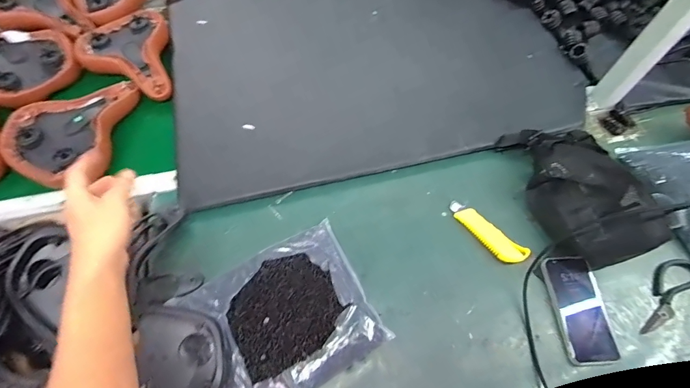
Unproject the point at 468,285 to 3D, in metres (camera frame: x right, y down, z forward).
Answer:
(0.207, 0.153, 0.608)

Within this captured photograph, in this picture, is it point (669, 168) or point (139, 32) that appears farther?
point (139, 32)

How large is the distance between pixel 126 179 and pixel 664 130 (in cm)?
102.3

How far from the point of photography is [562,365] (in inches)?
21.76

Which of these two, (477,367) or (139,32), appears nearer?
(477,367)

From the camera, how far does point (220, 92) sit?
76.3 centimetres

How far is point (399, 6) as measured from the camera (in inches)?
35.01

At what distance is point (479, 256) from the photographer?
2.059ft

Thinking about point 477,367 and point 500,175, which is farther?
point 500,175

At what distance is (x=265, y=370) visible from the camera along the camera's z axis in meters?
0.510

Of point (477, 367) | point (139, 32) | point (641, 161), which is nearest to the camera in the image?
point (477, 367)

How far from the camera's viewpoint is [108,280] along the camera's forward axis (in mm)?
380

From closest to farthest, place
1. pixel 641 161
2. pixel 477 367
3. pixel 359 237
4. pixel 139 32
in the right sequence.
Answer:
pixel 477 367 → pixel 359 237 → pixel 641 161 → pixel 139 32

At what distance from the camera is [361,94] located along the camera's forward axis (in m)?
0.725

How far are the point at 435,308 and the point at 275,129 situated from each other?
0.440 meters

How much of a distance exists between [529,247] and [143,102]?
0.808 metres

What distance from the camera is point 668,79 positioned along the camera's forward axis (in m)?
0.817

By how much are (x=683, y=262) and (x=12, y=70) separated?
1.318m

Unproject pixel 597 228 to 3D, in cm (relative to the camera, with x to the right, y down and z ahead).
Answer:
(40.9, 5.5, 58.8)

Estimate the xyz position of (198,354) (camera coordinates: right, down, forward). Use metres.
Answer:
(-0.203, 0.222, 0.504)

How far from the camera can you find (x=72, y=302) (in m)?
0.346

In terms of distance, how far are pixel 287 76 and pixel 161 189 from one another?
34.8 centimetres

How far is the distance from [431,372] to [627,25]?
0.888 metres
